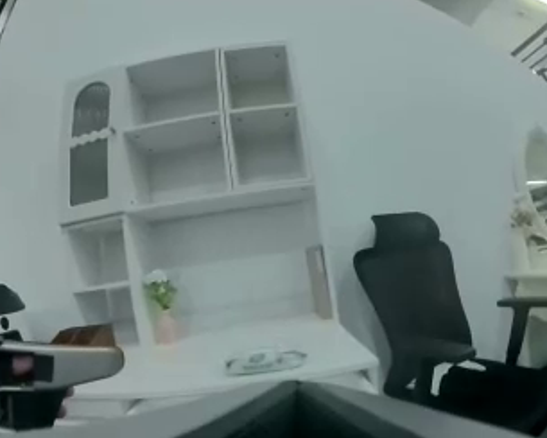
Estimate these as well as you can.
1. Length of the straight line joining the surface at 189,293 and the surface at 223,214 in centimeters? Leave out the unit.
36.2
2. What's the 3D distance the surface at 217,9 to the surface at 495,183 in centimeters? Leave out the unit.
177.6
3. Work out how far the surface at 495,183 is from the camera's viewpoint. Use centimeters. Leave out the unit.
118.2
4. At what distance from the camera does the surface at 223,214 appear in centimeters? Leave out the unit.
115.9
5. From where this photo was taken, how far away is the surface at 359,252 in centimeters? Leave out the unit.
101.3
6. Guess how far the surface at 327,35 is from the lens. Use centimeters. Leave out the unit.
130.2
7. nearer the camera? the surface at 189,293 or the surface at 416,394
surface at 416,394
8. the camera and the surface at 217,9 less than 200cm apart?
Yes.
